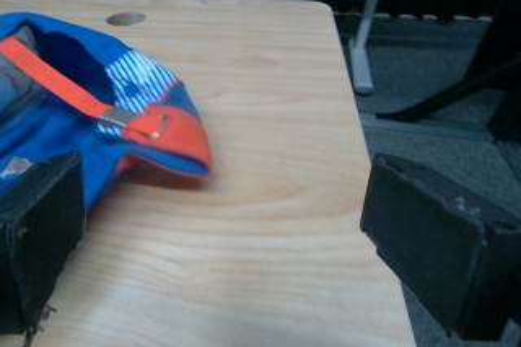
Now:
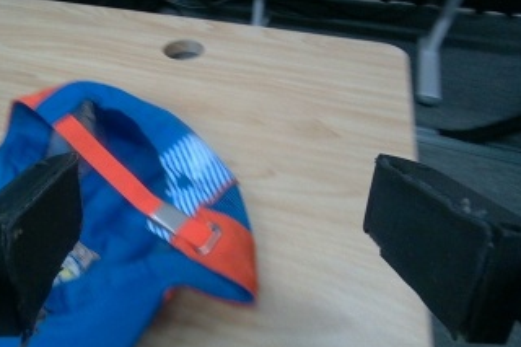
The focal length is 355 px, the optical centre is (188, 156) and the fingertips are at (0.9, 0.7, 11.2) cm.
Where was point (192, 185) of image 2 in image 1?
[139, 90]
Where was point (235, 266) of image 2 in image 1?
[187, 143]
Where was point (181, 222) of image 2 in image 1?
[131, 118]
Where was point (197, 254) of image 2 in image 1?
[149, 140]
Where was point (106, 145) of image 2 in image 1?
[50, 63]
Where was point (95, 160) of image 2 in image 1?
[39, 75]
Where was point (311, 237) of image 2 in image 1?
[261, 133]
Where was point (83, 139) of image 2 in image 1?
[26, 57]
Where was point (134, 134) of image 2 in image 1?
[79, 54]
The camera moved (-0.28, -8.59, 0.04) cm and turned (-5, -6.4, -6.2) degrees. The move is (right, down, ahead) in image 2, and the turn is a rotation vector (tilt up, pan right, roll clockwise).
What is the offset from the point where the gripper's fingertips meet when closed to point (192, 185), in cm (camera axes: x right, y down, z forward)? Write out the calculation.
In image 1: (139, 90)
Lens distortion: small
With the camera's turn undone = (139, 90) rotated by (5, 6.4, 6.2) degrees = (187, 55)
Parallax in y = 55 - 185 = -130 px
Pixels from centre = 55 - 156 = -101 px
Depth = (focal length * move down - pixels from centre * move ahead) / parallax = (355 * (-8.59) - (-101) * 0.04) / (-130) = (-3049.45 - (-4.04)) / (-130) = -3045.41 / (-130) = 23.4 cm
Right of the camera = (x - centre x) * depth / focal length = (192 - 188) * 23.4 / 355 = 0.3 cm
Down from the camera = (y - centre y) * depth / focal length = (185 - 156) * 23.4 / 355 = 1.9 cm
Offset = (right, down, depth) - fingertips = (0.3, 1.9, 23.4) - (0.9, 0.7, 11.2) = (-0.6, 1.2, 12.2) cm
Between the fingers? no
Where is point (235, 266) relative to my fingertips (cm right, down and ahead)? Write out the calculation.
In image 1: (187, 143)
Lens distortion: small
With the camera's turn undone = (187, 143) rotated by (5, 6.4, 6.2) degrees = (230, 114)
Parallax in y = 114 - 266 = -152 px
Pixels from centre = 114 - 156 = -42 px
Depth = (focal length * move down - pixels from centre * move ahead) / parallax = (355 * (-8.59) - (-42) * 0.04) / (-152) = (-3049.45 - (-1.68)) / (-152) = -3047.77 / (-152) = 20.1 cm
Right of the camera = (x - centre x) * depth / focal length = (235 - 188) * 20.1 / 355 = 2.7 cm
Down from the camera = (y - centre y) * depth / focal length = (266 - 156) * 20.1 / 355 = 6.2 cm
Offset = (right, down, depth) - fingertips = (2.7, 6.2, 20.1) - (0.9, 0.7, 11.2) = (1.8, 5.5, 8.9) cm
Between the fingers? no
